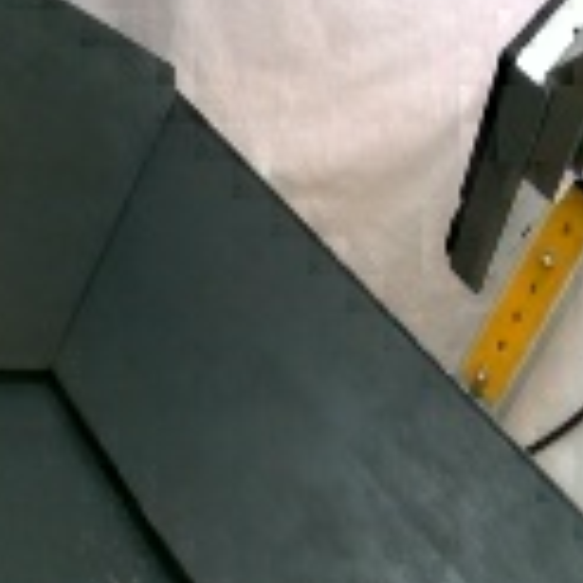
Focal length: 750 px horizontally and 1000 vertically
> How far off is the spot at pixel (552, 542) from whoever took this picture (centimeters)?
46.6
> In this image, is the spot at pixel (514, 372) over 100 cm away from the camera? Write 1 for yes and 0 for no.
0
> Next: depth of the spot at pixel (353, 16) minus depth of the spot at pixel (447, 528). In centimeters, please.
20.4
